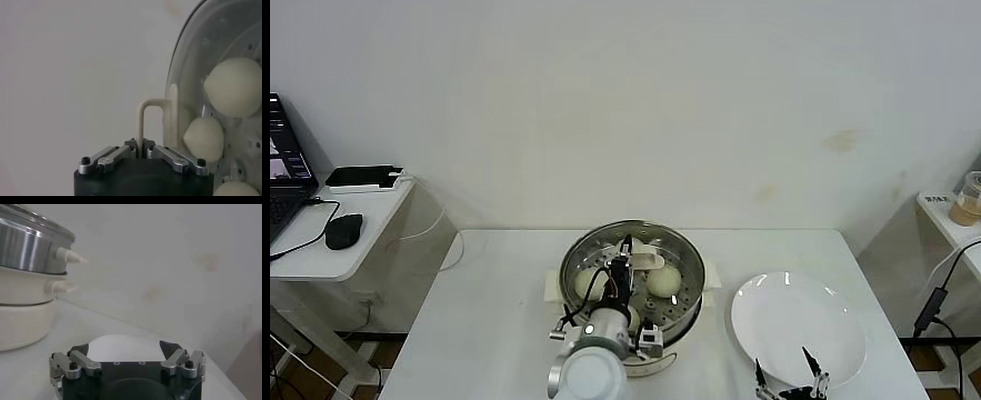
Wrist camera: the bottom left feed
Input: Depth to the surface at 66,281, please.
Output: around 13.6 in
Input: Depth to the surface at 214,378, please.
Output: around 17.4 in
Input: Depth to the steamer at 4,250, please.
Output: around 9.0 in
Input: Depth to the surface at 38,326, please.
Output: around 13.0 in
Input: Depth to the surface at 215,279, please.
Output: around 26.2 in
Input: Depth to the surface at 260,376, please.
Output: around 29.0 in
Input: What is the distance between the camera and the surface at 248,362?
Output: around 28.6 in
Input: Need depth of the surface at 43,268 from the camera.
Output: around 11.3 in
